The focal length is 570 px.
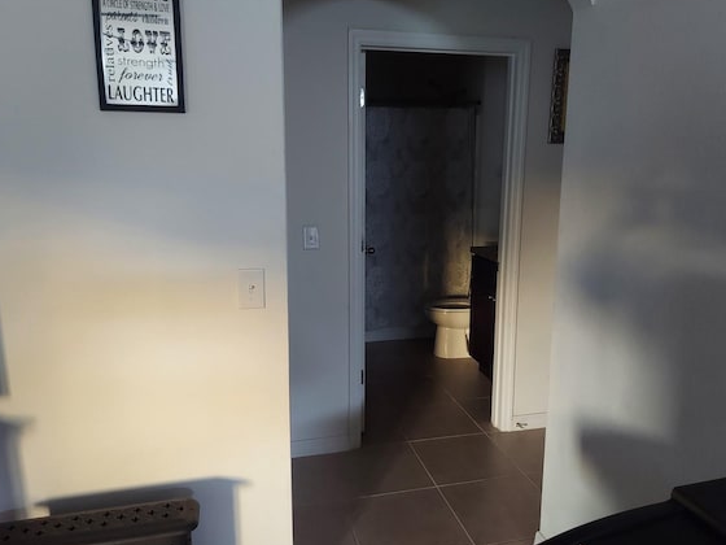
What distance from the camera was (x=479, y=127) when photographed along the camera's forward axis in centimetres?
428

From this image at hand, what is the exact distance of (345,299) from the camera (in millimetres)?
2831

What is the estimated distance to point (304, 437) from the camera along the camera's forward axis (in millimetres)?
2938

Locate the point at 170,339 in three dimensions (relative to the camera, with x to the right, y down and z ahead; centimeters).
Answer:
(-54, 19, 161)

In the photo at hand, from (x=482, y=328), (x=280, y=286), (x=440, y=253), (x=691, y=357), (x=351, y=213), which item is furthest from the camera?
(x=440, y=253)

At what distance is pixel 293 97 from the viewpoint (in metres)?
2.60

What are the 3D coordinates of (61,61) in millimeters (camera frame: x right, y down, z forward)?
(-741, -518, 1413)

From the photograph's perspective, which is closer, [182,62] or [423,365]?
[182,62]

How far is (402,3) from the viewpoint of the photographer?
265cm

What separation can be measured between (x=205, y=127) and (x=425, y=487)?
1915 millimetres

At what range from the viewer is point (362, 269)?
2833 mm

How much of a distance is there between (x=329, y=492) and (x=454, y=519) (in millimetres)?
576

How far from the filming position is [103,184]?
1.49 metres

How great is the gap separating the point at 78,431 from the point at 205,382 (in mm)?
357

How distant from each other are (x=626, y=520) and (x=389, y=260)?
3.69 m

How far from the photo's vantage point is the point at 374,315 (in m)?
4.71

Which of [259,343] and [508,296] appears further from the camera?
[508,296]

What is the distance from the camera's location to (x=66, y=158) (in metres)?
1.45

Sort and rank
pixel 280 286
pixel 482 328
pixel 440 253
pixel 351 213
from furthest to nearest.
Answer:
pixel 440 253 → pixel 482 328 → pixel 351 213 → pixel 280 286

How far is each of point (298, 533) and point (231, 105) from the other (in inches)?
67.3

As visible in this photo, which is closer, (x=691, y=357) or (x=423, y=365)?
(x=691, y=357)

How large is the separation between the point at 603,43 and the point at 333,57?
1.29 metres

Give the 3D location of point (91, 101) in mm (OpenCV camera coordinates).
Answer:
(-681, -428, 1441)
